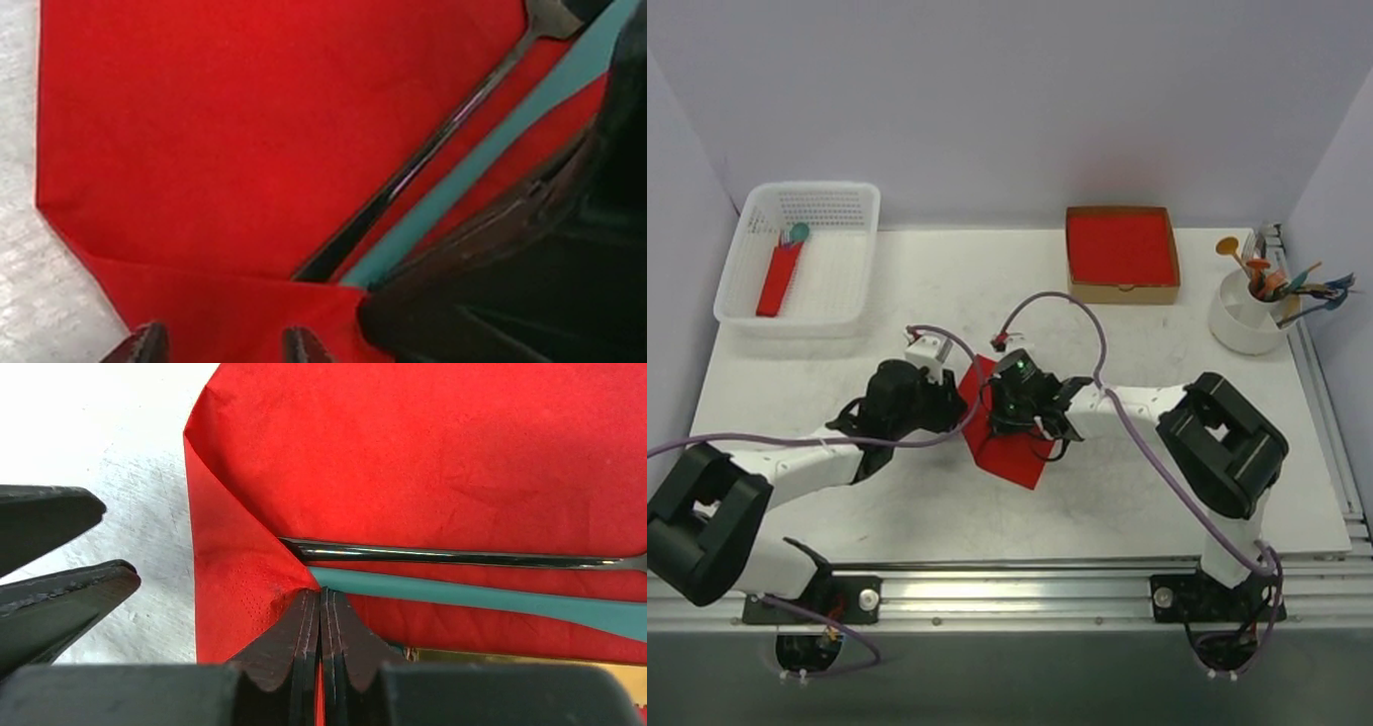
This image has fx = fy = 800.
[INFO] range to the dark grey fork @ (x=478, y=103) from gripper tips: 12.5 cm
